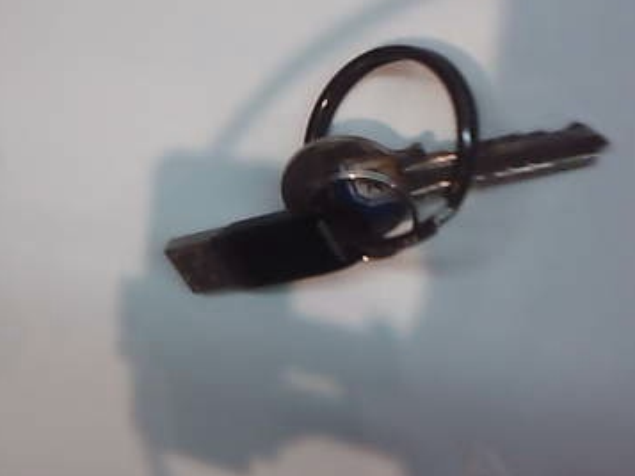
how far is the spot at pixel <251, 341> from the spot at pixel <372, 228> in real life
Report lengths in cm. Roughly is fine.
Answer:
About 4 centimeters.
In terms of depth, which comes first from the camera: the spot at pixel <475, 55> or the spot at pixel <251, 341>?
Answer:
The spot at pixel <475, 55>.
The spot at pixel <192, 368> — depth? Report lengths in cm. Roughly is fine.
Answer:
About 17 centimeters.
The spot at pixel <57, 464>: more than 30 centimeters from the lens or not? (Y/N)
Answer:
N.
checking depth order, the spot at pixel <29, 292> or the spot at pixel <449, 231> nearer the camera?
Answer:
The spot at pixel <449, 231>.
